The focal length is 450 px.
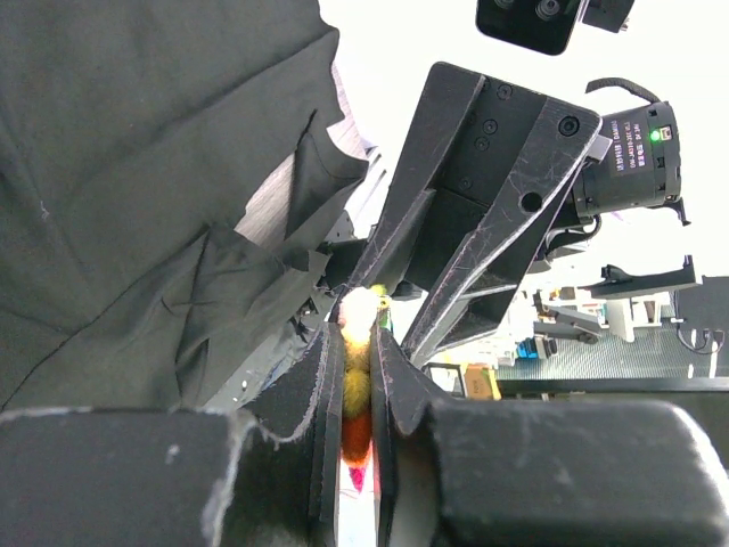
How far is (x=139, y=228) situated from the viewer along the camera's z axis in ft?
1.012

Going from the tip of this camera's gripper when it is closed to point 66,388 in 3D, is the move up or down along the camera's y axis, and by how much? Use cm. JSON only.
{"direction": "down", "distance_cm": 4.5}

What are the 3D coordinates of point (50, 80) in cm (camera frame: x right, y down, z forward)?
(-18.6, -11.6, 26.1)

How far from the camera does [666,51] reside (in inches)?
22.80

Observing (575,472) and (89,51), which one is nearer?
(575,472)

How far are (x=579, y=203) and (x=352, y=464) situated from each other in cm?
21.1

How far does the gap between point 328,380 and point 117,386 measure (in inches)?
9.34

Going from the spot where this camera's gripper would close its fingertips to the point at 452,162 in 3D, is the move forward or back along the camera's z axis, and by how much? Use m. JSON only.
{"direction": "forward", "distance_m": 0.052}

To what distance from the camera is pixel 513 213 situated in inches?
6.71

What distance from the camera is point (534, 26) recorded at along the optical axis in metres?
0.187

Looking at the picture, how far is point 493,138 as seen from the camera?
0.632 feet

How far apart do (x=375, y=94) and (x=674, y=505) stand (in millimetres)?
720

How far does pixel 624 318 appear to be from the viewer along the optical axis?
37.35 inches

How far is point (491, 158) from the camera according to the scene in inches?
7.69

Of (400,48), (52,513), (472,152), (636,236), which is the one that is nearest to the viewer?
(52,513)

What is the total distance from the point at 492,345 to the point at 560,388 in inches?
155.73

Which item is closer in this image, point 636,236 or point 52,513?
point 52,513

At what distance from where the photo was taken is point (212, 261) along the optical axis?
1.152ft

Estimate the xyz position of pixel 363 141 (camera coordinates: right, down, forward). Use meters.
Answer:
(-0.003, -0.218, 0.726)

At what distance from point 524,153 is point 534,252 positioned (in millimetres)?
45

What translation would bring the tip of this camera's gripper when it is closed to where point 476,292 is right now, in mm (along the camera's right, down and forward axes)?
(47, -12, 28)

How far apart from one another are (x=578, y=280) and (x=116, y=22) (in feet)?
1.627

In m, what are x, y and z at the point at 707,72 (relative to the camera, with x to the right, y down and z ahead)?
(0.455, -0.271, 0.588)

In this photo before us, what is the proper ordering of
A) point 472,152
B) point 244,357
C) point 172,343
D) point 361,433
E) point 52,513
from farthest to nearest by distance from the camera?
point 244,357 → point 172,343 → point 472,152 → point 361,433 → point 52,513

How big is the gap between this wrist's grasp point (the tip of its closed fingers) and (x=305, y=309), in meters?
0.336

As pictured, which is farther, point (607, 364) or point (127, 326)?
point (607, 364)

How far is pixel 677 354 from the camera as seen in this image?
13.813 feet
